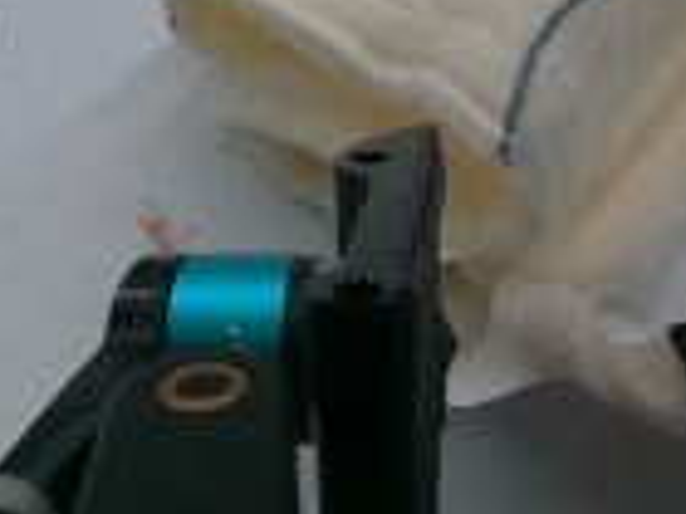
> distance the point at (541, 413) and the point at (634, 423)
Use millimetres. Tell me briefly.
The distance is about 13 millimetres.
> distance camera the point at (26, 168)
Use millimetres. Tell me briefly.
Looks like 160 millimetres.
> What's the range from the camera to the point at (340, 310)? Use millimetres. Tell me briefly.
It's roughly 74 millimetres from the lens.
> How far into the scene is the point at (551, 320), counting from the camera? Use millimetres. Tell me briefly.
Looks like 113 millimetres.
